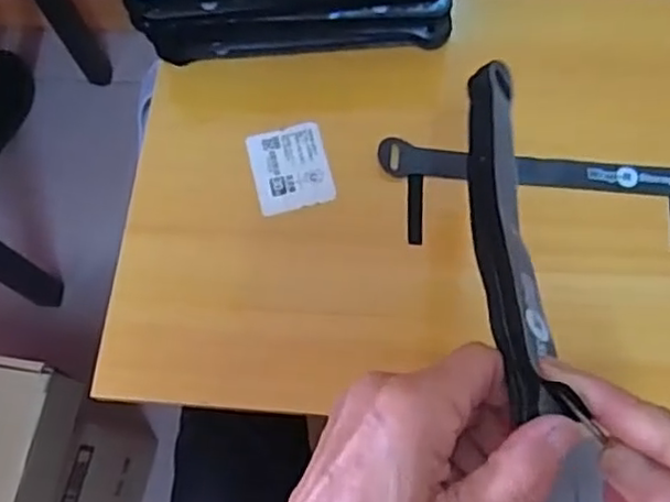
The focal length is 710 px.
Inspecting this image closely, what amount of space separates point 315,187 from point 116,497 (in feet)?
1.703

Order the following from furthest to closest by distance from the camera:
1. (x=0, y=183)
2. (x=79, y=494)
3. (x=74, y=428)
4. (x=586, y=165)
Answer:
(x=0, y=183) > (x=79, y=494) > (x=74, y=428) > (x=586, y=165)

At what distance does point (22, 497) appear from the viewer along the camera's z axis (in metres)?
0.552

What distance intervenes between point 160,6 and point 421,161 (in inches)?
7.56

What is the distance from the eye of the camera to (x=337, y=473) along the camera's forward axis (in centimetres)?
23.0

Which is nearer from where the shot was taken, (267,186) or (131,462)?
(267,186)

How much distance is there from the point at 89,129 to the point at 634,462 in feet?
3.147

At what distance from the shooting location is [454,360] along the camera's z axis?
24.2cm

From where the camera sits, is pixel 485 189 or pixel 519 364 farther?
pixel 485 189

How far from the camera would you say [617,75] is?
0.519 m

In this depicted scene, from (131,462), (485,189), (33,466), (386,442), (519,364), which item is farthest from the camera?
(131,462)

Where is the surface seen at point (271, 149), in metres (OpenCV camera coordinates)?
(-0.042, -0.068, 0.467)

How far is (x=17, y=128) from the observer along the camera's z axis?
1.063 metres

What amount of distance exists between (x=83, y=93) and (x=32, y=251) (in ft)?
0.828

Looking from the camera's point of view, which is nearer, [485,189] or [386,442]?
[386,442]

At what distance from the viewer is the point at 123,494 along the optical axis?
818 millimetres

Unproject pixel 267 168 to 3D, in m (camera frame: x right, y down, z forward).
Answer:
(-0.044, -0.054, 0.462)

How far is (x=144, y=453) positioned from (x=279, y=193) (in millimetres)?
516

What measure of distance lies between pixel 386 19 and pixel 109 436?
527 millimetres

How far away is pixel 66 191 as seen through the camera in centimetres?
102.4

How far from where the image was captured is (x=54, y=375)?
0.573m

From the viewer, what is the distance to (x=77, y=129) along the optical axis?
1.041 meters

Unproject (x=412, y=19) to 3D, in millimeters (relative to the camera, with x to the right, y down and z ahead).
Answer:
(51, -152, 457)
